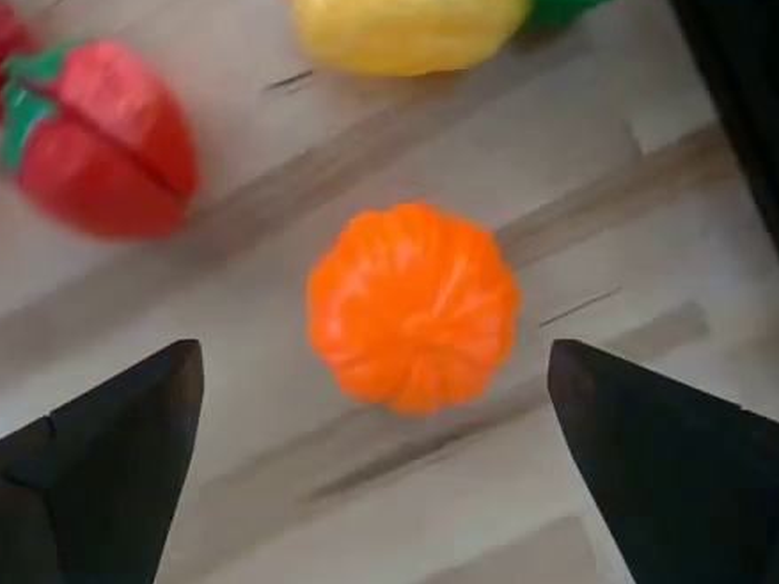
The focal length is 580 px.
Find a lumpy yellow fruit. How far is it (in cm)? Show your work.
Pixel: (405, 11)
Endpoints: (295, 12), (526, 12)
Apparent size = 526 − 295 = 231 px
Actual size ≈ 5.0 cm
Distance from the camera = focal length × actual size ÷ apparent size = 580 × 5.0 ÷ 231 = 12.6 cm
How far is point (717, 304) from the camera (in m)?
0.163
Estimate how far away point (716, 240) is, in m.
0.161
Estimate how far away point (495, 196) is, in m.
0.161
